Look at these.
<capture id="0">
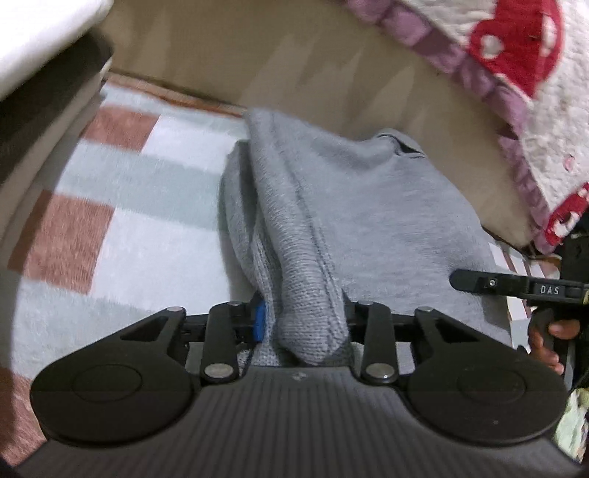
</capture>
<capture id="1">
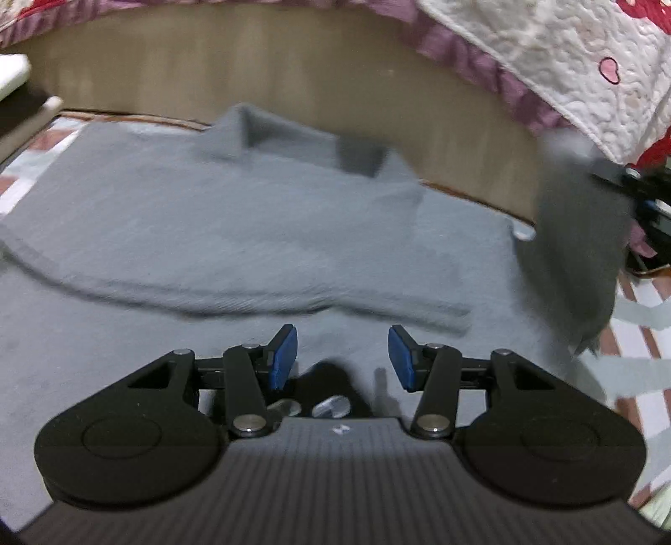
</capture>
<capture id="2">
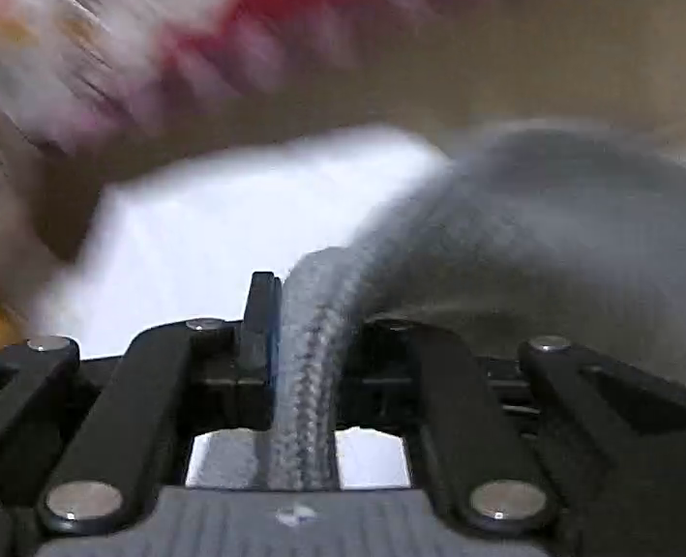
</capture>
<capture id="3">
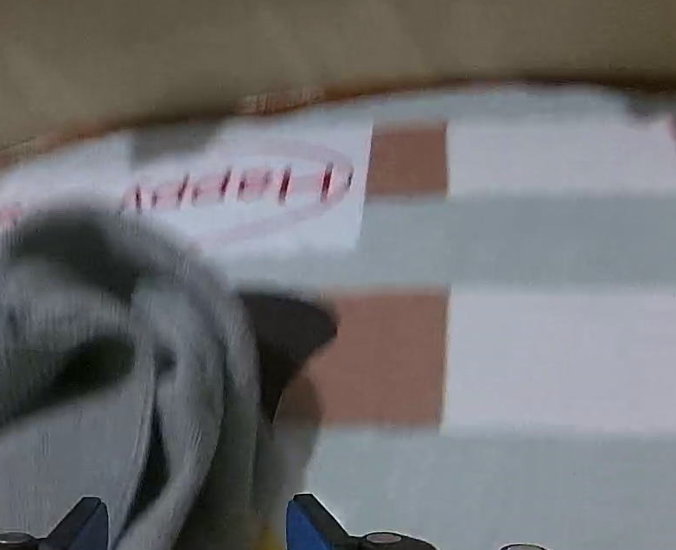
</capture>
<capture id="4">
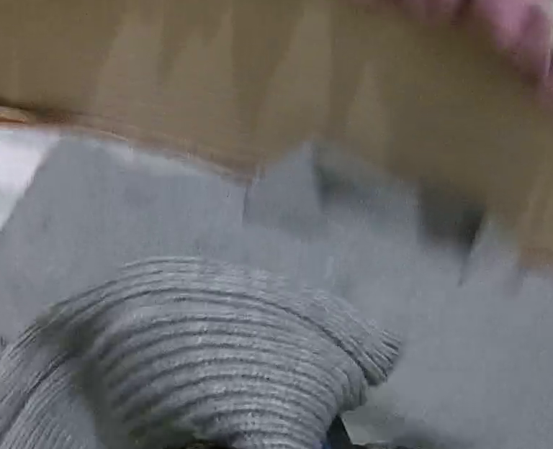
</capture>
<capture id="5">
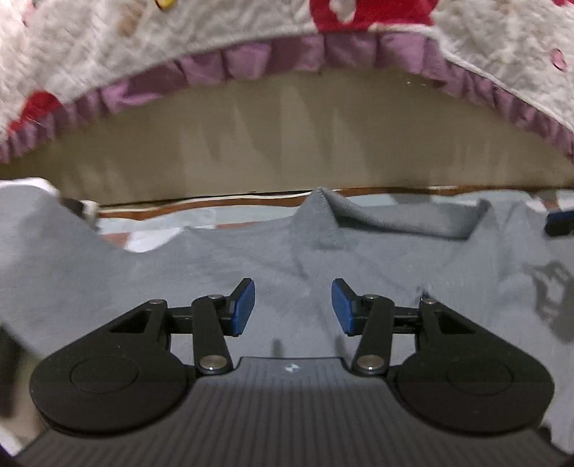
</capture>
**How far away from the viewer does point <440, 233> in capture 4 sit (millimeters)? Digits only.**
500

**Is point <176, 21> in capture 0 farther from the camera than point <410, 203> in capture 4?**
no

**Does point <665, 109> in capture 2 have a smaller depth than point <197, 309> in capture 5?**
no

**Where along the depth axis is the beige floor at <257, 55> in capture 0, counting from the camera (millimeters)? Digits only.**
270

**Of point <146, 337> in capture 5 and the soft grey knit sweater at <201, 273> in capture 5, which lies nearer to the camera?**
point <146, 337> in capture 5

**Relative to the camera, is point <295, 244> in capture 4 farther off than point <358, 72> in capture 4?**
no

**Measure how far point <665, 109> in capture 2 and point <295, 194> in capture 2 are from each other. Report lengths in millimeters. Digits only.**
320

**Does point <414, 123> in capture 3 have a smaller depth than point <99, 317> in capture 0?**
no

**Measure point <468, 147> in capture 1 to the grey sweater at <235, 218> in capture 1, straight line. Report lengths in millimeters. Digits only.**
314

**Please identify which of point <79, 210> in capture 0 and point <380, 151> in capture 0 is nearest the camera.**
point <79, 210> in capture 0

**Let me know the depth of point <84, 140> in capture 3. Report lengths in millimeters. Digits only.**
475

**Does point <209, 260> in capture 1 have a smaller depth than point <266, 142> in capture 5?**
yes

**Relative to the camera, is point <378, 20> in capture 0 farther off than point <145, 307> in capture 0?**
yes

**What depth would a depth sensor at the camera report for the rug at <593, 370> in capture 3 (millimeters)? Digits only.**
249

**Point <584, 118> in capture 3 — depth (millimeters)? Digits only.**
365

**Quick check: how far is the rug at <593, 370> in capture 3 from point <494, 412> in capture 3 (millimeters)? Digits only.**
47

